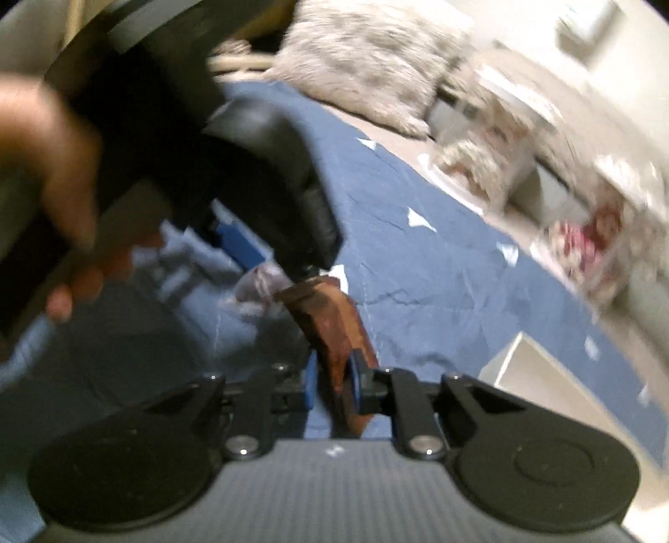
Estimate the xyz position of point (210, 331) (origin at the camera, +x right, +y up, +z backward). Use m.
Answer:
(-0.079, -0.029, -0.183)

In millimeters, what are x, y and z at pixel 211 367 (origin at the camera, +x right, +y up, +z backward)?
(-73, -49, -168)

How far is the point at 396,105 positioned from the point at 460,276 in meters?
0.436

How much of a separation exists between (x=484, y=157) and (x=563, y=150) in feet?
0.835

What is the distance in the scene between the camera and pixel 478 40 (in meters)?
0.711

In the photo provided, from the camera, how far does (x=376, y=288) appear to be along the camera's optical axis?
0.255 m

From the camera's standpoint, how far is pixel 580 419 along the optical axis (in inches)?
7.23

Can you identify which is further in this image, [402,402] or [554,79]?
[554,79]

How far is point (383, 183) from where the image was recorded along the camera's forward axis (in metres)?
0.378

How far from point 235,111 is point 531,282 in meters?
0.385

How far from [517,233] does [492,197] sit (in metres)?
0.087

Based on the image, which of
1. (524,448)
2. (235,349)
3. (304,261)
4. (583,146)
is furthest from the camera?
(583,146)

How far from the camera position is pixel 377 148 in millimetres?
447

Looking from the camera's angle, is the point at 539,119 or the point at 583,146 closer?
the point at 539,119

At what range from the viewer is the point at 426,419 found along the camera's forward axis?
0.214 feet

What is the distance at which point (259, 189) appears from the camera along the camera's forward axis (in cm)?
10.7

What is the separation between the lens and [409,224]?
334 millimetres

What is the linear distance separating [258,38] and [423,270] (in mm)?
873

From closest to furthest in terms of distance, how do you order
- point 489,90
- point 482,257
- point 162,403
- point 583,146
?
point 162,403 < point 482,257 < point 489,90 < point 583,146

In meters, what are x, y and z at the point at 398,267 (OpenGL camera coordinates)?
(0.057, 0.016, -0.279)

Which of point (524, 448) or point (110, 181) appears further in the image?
point (110, 181)

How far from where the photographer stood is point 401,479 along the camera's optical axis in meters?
0.047

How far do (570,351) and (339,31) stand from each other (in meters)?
0.642
